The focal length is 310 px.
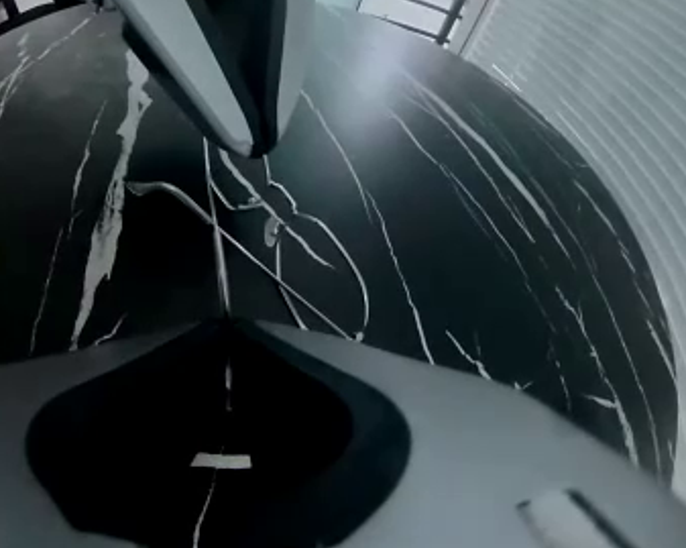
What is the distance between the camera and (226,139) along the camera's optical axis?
106 millimetres

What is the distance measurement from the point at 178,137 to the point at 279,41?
106mm

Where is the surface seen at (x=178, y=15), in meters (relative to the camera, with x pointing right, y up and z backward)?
(-0.051, 0.086, -0.067)

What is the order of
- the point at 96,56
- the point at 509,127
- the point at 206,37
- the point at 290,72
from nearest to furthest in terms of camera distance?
the point at 206,37 < the point at 290,72 < the point at 96,56 < the point at 509,127

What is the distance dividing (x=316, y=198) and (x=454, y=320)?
0.354 feet

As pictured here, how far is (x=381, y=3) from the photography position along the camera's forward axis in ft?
5.091

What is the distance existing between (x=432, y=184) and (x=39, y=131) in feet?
0.960

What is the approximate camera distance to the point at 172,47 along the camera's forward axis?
0.072 meters

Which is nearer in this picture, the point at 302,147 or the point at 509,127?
the point at 302,147

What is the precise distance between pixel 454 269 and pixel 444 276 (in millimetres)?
11

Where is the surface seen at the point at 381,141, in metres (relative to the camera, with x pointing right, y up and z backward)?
(0.036, 0.105, -0.243)

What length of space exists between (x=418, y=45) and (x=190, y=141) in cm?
44.3

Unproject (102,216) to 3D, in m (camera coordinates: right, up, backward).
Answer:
(-0.121, 0.022, -0.124)

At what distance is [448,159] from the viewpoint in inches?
10.53

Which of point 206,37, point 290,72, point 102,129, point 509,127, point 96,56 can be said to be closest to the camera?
point 206,37

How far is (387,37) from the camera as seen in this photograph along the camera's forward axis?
0.397 metres

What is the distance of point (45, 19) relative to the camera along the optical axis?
0.498 ft

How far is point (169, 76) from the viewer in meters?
0.081

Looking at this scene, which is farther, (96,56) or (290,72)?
(96,56)

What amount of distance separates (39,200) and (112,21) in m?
0.272

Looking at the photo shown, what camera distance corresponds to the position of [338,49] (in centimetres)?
31.3

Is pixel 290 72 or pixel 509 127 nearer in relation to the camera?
pixel 290 72

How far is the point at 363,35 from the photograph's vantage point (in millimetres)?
370
